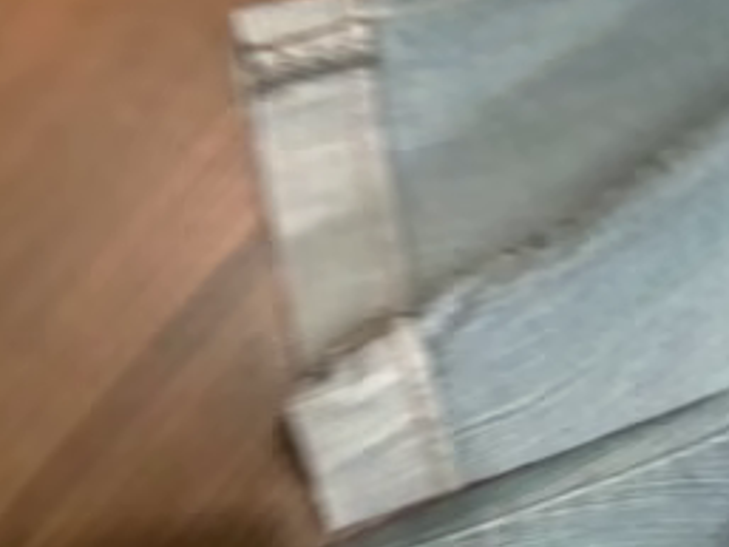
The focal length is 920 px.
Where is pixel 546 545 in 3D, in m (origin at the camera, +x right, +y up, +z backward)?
(0.048, -0.073, -0.249)

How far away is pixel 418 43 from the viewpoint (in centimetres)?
26.7

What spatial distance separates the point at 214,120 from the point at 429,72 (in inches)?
2.47

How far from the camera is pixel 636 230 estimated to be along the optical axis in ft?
0.87

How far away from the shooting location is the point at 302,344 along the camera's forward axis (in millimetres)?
251

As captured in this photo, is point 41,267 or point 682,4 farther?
point 682,4

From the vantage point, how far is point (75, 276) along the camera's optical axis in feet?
0.81

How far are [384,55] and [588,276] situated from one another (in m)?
0.08

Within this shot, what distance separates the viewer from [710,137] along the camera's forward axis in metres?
0.27

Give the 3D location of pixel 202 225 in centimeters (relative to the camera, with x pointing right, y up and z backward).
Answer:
(-4.5, 1.3, -25.3)

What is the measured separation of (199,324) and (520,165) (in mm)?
100

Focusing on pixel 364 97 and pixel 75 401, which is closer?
pixel 75 401

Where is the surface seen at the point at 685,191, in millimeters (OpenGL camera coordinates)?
(89, 23, -268)

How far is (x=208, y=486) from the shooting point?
9.54 inches

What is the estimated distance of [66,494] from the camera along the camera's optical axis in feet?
0.78

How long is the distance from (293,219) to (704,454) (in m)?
0.13

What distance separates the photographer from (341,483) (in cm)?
24.6

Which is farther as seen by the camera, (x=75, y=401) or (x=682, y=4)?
(x=682, y=4)

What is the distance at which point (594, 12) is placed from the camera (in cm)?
27.4

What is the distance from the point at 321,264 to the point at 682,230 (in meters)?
0.10

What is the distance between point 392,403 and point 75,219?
101 mm
